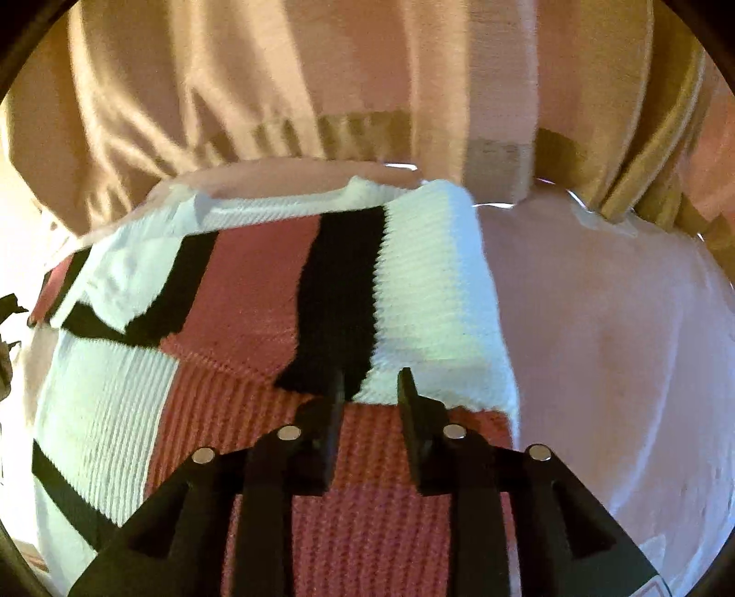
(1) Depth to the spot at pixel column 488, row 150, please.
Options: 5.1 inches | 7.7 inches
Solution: 7.7 inches
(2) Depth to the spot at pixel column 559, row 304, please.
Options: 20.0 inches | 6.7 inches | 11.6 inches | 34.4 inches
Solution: 6.7 inches
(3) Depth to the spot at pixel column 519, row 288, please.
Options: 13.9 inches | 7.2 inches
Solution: 7.2 inches
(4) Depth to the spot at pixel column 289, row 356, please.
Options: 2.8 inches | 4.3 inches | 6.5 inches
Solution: 6.5 inches
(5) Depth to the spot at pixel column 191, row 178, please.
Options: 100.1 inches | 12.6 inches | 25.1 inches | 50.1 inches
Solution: 12.6 inches
